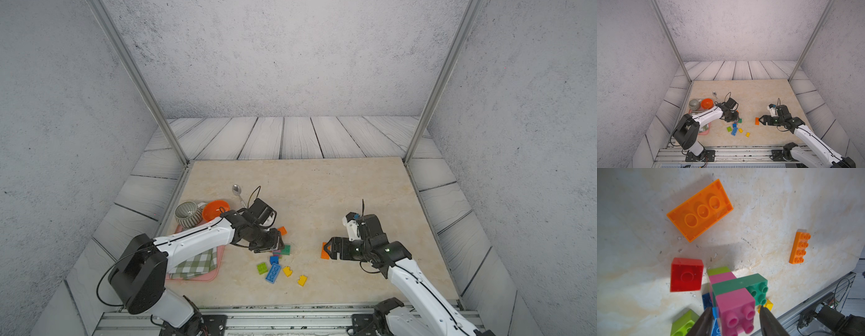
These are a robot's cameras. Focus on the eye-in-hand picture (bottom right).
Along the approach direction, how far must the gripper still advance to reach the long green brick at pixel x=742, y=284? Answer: 1.5 cm
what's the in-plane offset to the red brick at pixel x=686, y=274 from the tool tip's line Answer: Left: 5.3 cm and up: 2.4 cm
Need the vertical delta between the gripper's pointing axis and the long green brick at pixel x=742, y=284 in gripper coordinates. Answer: Up: 1.8 cm
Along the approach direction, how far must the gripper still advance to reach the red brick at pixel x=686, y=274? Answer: 2.3 cm
